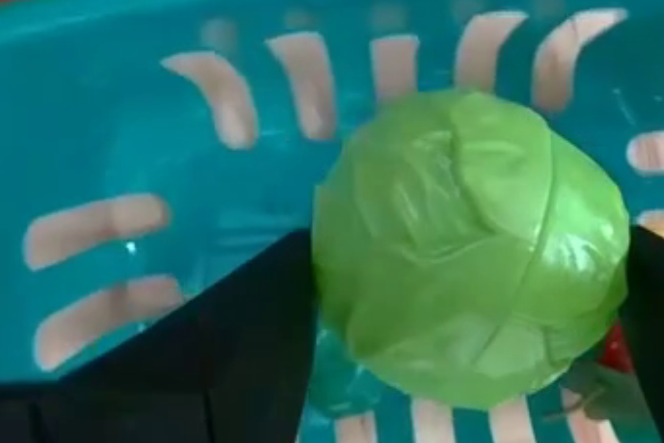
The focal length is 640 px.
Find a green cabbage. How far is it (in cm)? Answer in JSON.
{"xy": [473, 248], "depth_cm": 8.6}
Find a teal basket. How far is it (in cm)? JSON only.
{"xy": [10, 147], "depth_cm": 13.6}
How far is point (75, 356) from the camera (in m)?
0.20
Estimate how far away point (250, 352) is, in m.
0.07
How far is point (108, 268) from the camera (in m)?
0.20
